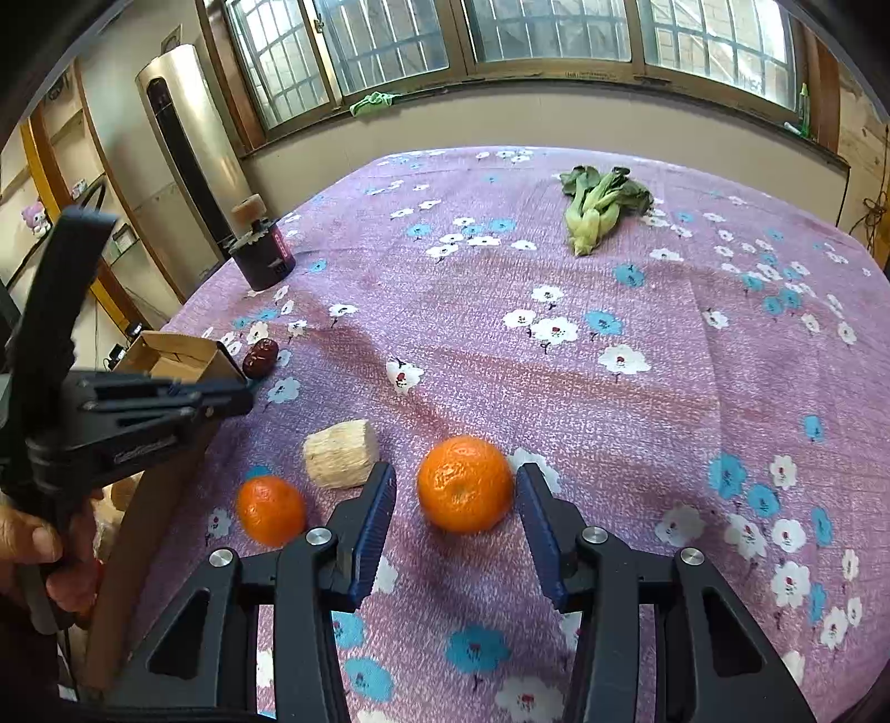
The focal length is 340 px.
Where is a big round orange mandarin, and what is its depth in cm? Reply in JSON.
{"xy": [464, 483], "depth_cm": 11.4}
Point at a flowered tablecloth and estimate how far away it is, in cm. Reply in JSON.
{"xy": [639, 401], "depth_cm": 14.8}
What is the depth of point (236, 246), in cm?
27.5
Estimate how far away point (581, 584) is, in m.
0.07
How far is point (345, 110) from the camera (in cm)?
108.5
